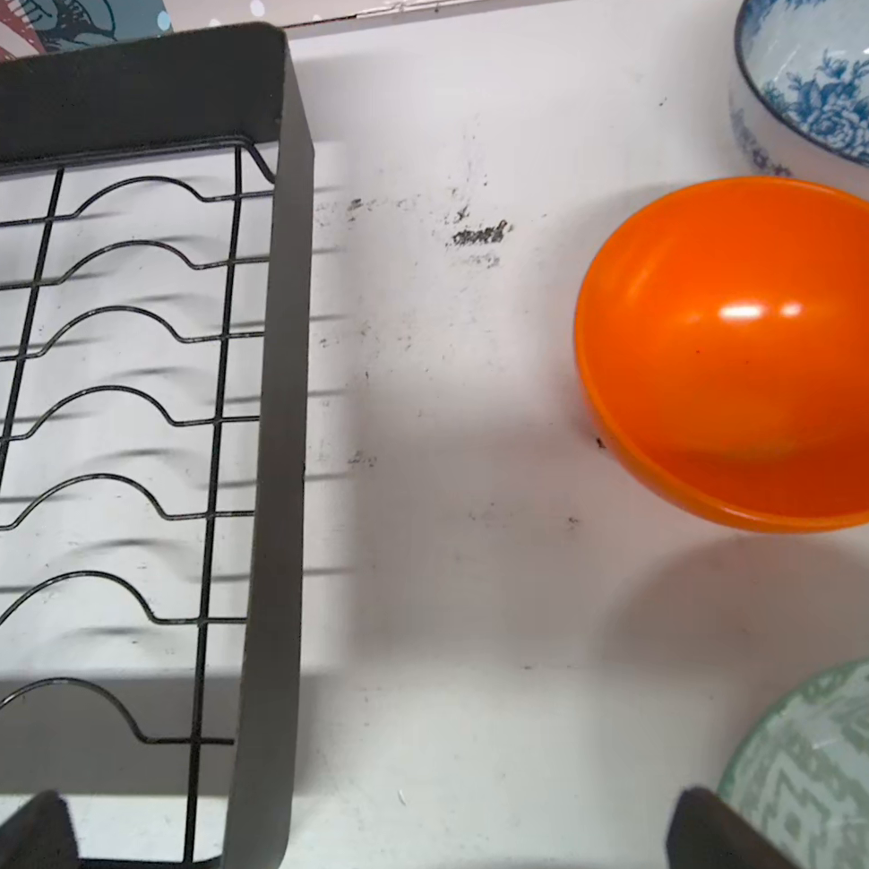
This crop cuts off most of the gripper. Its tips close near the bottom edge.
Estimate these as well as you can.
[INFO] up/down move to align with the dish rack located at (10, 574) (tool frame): 0.050 metres down
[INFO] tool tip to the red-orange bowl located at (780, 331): 0.203 metres
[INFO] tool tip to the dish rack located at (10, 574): 0.202 metres
